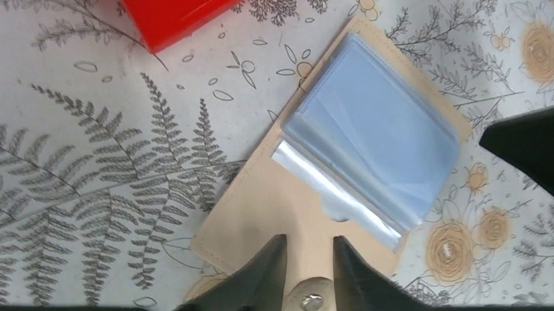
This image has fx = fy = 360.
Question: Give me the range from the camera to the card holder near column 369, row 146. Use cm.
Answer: 21

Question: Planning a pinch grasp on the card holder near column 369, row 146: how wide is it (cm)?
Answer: 10

